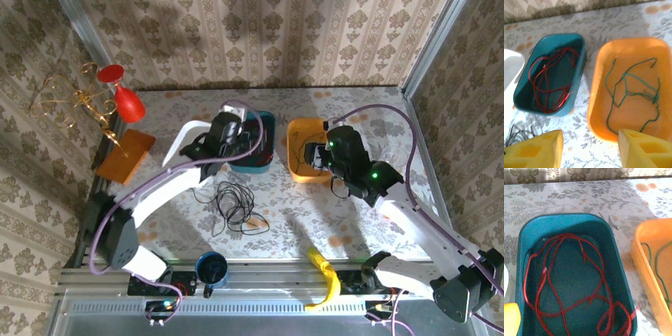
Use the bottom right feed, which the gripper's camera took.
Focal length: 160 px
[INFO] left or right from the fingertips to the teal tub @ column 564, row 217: left
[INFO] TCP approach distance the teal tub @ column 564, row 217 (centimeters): 23.6
